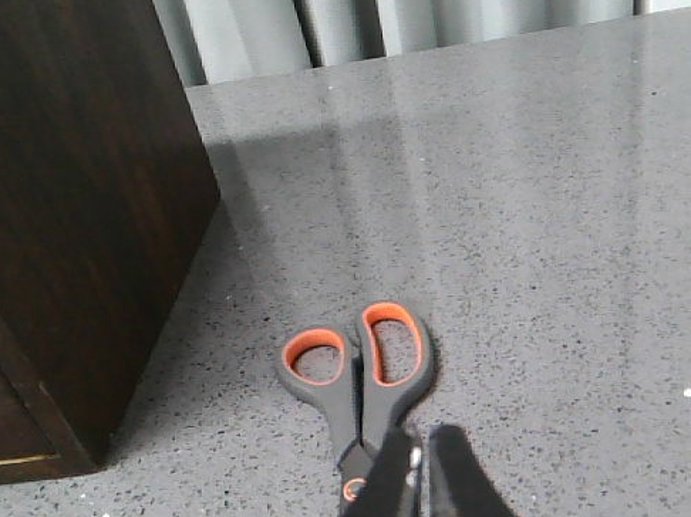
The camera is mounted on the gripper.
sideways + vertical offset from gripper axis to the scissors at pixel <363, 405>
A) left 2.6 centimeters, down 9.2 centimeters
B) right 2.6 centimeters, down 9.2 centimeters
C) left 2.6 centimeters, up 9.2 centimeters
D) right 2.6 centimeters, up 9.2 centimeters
A
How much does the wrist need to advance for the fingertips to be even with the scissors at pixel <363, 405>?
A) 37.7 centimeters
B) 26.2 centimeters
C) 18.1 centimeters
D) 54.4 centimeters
C
